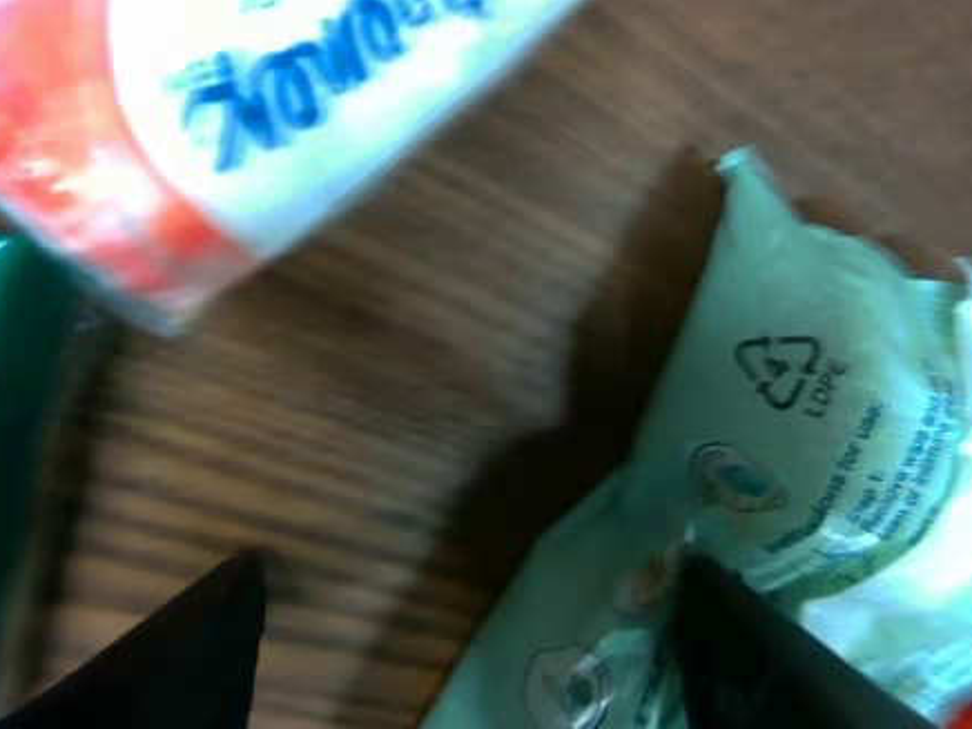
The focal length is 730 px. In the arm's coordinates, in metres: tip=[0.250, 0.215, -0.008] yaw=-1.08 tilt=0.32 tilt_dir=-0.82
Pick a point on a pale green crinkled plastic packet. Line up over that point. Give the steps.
Pale green crinkled plastic packet: at (785, 475)
Where the gripper would land: (445, 553)
Offset right in the image ≈ 0.041 m
Offset up in the image ≈ 0.015 m
Image right, in the arm's axes = (cos(yaw), sin(yaw)) = (cos(-1.08), sin(-1.08)) = (0.471, -0.882)
Image up, in the arm's axes = (-sin(yaw), cos(yaw)) = (0.882, 0.471)
Move = offset right × image right + offset up × image up = 0.041 × (0.471, -0.882) + 0.015 × (0.882, 0.471) = (0.033, -0.029) m
Target = tip + move = (0.250, 0.215) + (0.033, -0.029) = (0.283, 0.186) m
Length of the move = √(0.033² + (-0.029)²) = 0.044 m
Lined up before moving (within 0.02 m)? 0.044 ≥ 0.02, so no
